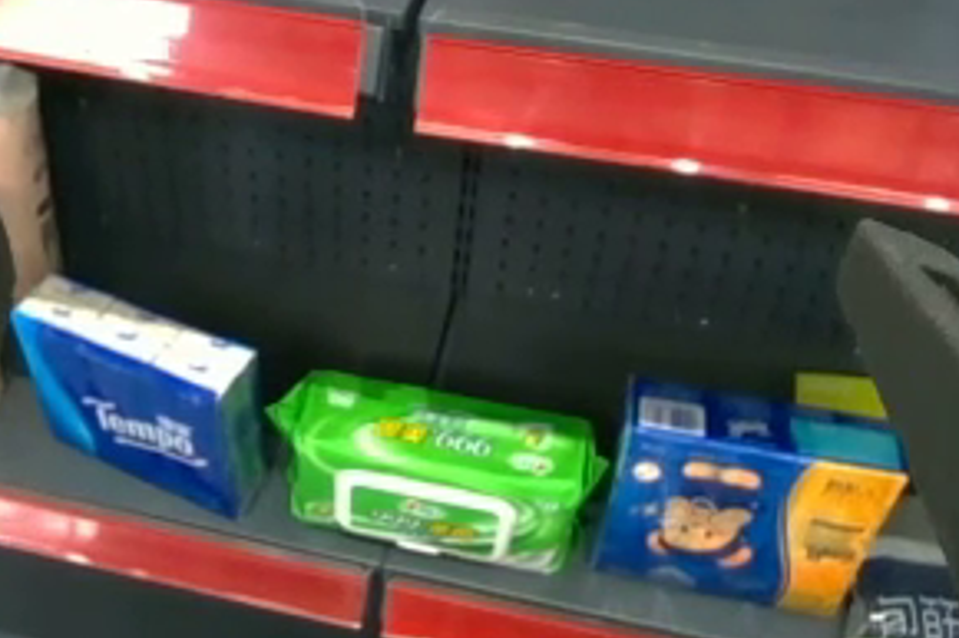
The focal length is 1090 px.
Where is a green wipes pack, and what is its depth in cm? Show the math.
Pixel: (438, 471)
Edges: (293, 445), (582, 500)
Size in the image = √((582 - 293)² + (500 - 445)²) = 294 px
Physical size ≈ 17.2 cm
Distance = focal length · physical size / size in the image = 1090 · 17.2 / 294 = 63.8 cm
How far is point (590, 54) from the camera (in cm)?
42.0
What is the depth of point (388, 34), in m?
0.438
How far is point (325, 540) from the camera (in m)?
0.693
